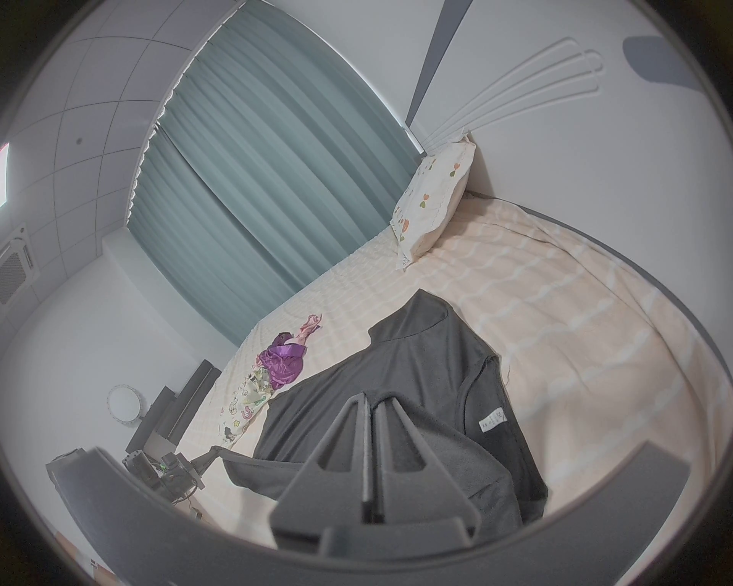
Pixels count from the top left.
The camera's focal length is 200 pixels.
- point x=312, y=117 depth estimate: 110.8 cm
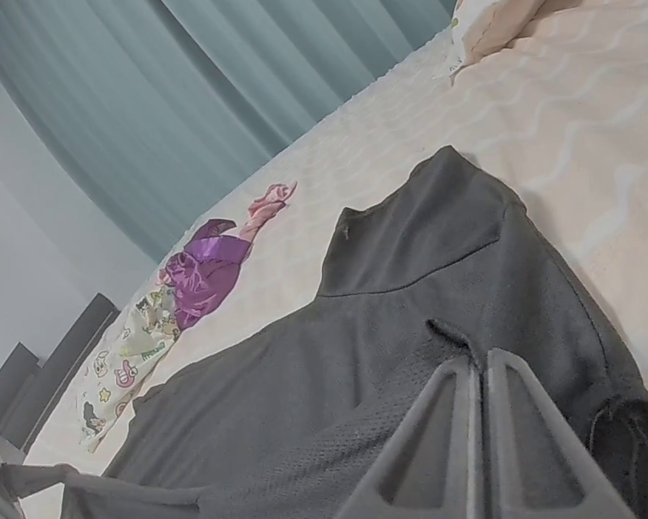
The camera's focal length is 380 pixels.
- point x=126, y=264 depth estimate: 295.9 cm
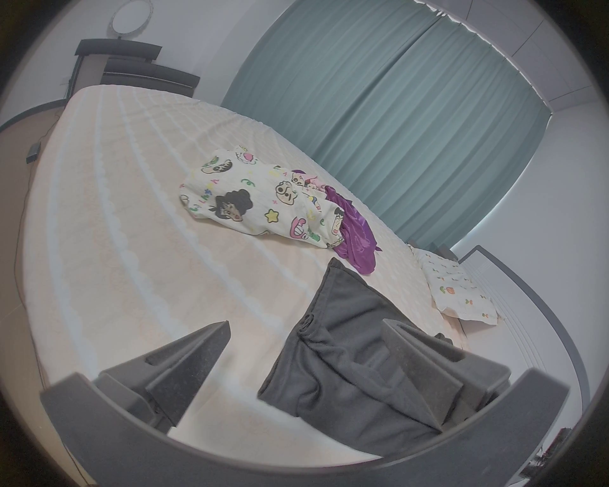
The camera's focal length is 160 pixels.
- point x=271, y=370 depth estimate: 13.0 cm
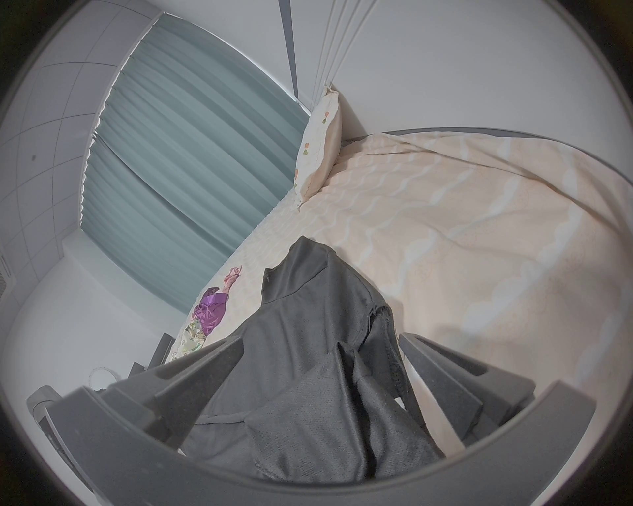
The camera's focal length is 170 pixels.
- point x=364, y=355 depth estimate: 12.7 cm
